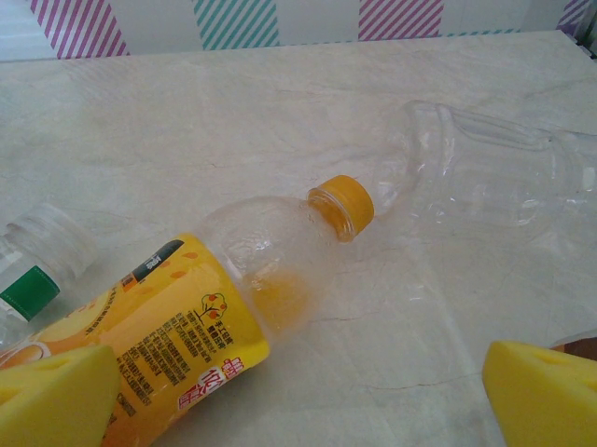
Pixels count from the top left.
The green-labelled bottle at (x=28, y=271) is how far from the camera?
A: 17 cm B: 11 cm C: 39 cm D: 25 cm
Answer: A
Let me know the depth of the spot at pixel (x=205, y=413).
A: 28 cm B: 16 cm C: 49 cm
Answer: B
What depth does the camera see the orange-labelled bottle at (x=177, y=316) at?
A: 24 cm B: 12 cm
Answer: B
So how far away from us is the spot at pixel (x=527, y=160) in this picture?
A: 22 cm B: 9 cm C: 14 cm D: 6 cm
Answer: A
